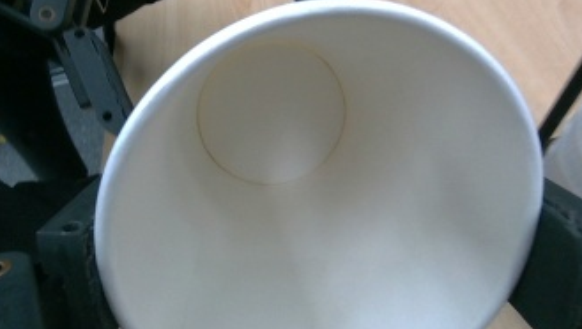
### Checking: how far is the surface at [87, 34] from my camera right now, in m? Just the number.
0.119

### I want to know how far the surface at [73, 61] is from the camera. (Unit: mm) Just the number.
118

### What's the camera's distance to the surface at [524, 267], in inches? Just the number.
3.1

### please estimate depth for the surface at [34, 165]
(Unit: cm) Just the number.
46.0

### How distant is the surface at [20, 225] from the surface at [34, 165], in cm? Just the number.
24.9

